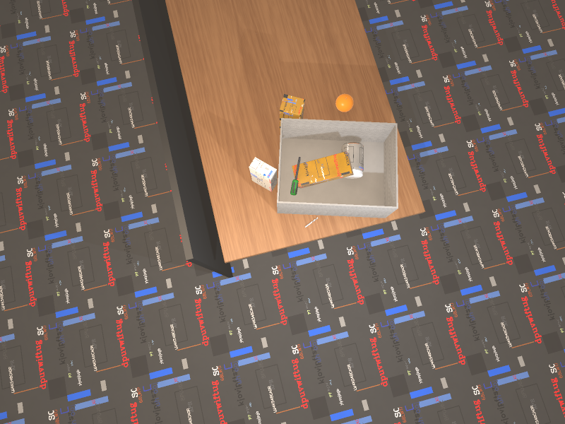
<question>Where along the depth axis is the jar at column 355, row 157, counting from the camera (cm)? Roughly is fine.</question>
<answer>Estimated at 149cm.</answer>
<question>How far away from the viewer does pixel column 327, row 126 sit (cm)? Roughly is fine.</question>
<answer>Depth: 147cm.</answer>
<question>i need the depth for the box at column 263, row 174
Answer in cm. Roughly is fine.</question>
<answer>It's roughly 138cm from the lens.</answer>
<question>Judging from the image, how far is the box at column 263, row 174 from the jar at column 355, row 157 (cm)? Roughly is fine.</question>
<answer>Roughly 35cm in a straight line.</answer>
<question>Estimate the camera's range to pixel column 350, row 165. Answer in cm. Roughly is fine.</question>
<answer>Maybe 144cm.</answer>
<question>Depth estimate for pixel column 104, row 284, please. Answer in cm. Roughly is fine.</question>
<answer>The depth is 207cm.</answer>
